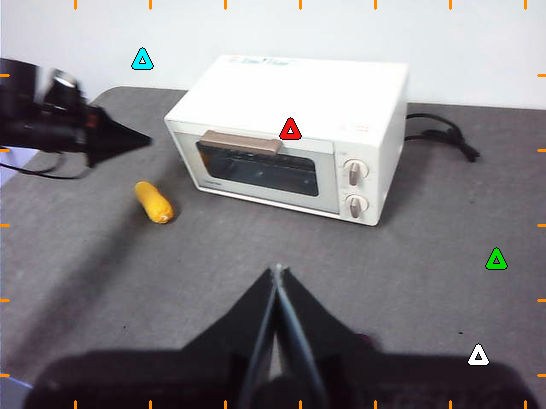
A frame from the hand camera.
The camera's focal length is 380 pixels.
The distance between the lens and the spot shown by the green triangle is 597 millimetres.
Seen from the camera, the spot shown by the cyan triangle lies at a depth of 1039 millimetres.
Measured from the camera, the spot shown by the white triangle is 510 millimetres away.
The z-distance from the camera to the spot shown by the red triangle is 562 millimetres.
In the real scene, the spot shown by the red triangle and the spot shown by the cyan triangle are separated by 675 millimetres, point to point.
